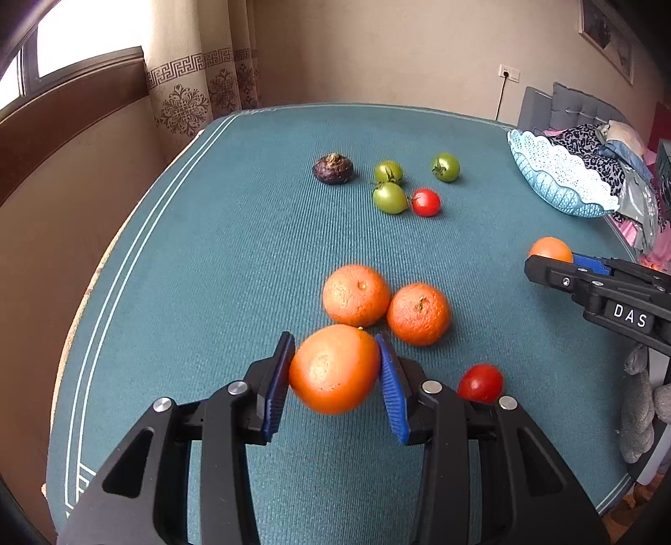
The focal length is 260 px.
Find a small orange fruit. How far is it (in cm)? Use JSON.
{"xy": [334, 369], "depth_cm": 9.3}
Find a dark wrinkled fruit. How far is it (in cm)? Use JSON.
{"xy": [334, 169], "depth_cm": 24.5}
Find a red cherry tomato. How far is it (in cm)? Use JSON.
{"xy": [481, 385], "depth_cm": 11.8}
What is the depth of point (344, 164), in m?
0.25
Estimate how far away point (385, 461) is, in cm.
11.1
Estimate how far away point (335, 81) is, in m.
1.15
